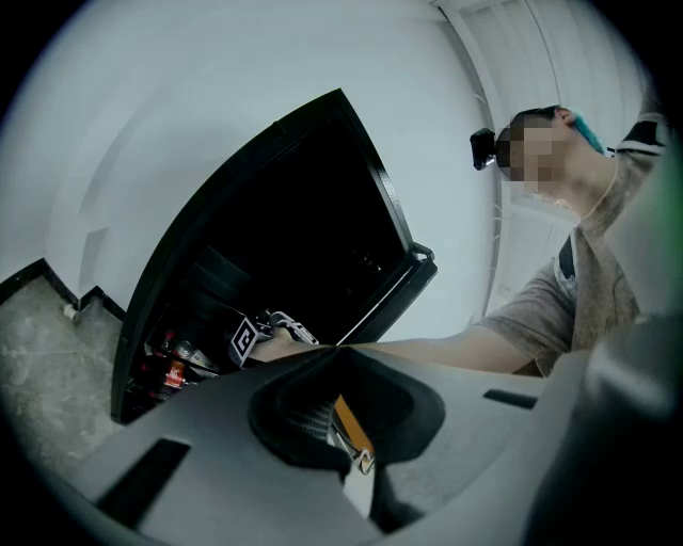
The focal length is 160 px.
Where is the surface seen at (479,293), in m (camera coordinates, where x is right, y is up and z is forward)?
(2.274, -0.360, 2.167)

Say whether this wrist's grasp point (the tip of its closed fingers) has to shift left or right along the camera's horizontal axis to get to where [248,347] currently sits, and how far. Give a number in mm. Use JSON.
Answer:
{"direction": "left", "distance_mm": 158}

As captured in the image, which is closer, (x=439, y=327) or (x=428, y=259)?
(x=428, y=259)

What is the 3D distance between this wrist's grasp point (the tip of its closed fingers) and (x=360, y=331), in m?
0.24

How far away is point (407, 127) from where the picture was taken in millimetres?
592

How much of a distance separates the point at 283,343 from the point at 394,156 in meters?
0.83

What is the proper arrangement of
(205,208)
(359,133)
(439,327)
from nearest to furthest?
1. (205,208)
2. (359,133)
3. (439,327)

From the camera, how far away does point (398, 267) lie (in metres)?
0.37

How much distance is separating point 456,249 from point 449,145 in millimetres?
804

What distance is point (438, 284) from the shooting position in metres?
1.24

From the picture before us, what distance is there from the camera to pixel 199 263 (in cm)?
38.1

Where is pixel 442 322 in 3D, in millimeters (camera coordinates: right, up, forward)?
(1175, -592, 1658)

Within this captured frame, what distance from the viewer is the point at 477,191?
3.554 feet

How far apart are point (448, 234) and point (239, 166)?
1.30 meters

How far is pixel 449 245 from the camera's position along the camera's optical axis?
111.9 cm

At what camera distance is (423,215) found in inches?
33.68

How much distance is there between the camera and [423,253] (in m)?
0.35

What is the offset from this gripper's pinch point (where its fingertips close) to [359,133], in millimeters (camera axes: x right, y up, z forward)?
(17, 254, 80)

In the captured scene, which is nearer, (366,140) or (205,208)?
(205,208)

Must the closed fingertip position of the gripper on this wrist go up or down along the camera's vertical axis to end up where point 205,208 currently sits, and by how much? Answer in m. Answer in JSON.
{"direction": "up", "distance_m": 0.125}

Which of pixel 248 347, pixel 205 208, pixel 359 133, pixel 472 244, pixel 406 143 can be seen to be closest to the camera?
pixel 205 208

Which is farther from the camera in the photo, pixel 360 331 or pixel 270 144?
pixel 360 331

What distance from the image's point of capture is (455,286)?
1.45m

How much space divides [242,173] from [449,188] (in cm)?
120.3

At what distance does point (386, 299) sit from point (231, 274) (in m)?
0.46

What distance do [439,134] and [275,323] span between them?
3.967 ft

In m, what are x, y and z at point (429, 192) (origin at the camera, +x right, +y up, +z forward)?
(0.511, 0.464, 0.814)
